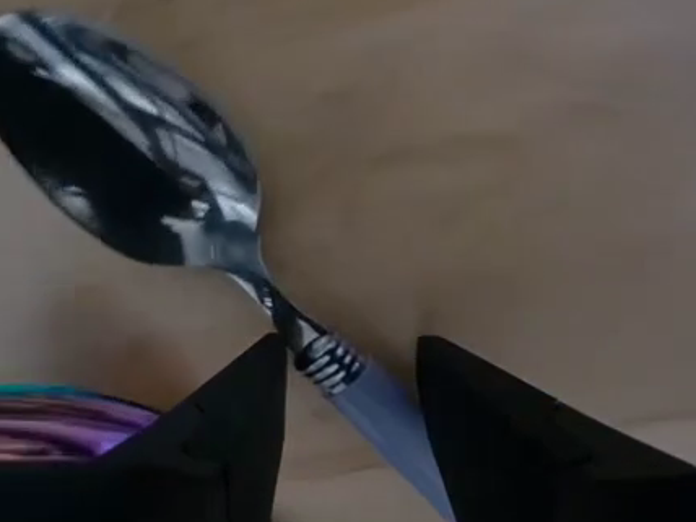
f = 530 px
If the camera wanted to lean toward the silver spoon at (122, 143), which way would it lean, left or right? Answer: left
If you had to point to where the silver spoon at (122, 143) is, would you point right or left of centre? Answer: left
